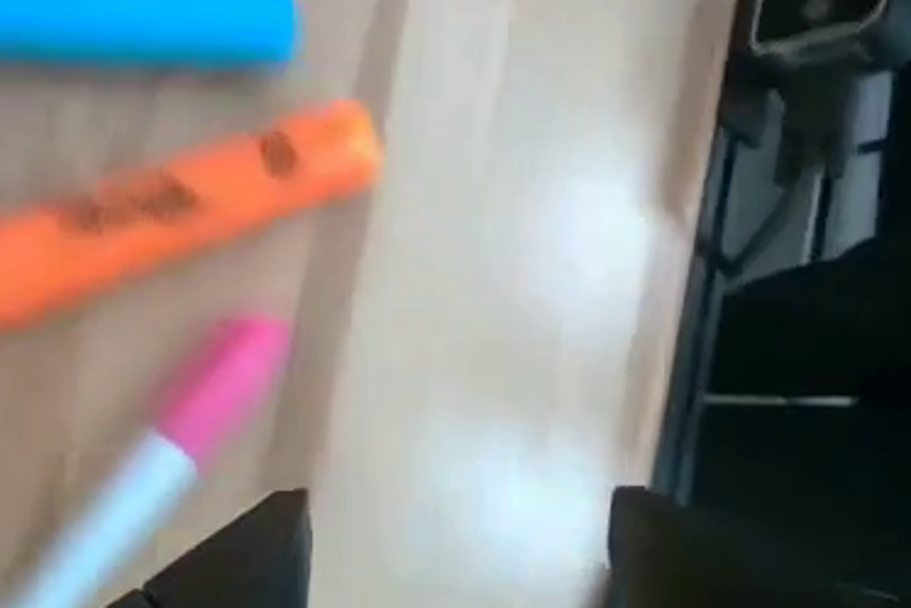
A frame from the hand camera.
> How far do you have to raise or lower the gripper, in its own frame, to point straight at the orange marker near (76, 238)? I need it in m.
In the end effector's frame, the vertical correction needed to align with the orange marker near (76, 238) is 0.029 meters up.
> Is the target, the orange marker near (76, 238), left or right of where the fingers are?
My answer: left.
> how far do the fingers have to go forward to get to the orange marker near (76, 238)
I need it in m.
About 0.067 meters along the axis.
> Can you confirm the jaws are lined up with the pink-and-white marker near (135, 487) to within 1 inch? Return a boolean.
false
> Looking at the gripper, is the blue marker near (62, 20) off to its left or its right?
Easy: left.
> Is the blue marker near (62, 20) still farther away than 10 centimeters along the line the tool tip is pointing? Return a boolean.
false
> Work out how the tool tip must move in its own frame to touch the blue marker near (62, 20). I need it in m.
In the end effector's own frame, reaching the blue marker near (62, 20) takes a move of 0.074 meters left, 0.071 meters up and 0.068 meters forward.
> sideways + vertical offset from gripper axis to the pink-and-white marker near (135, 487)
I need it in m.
Move the gripper 0.068 meters left and 0.025 meters down.
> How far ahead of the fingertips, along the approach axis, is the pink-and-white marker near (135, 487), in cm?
Looks like 6.2 centimeters.
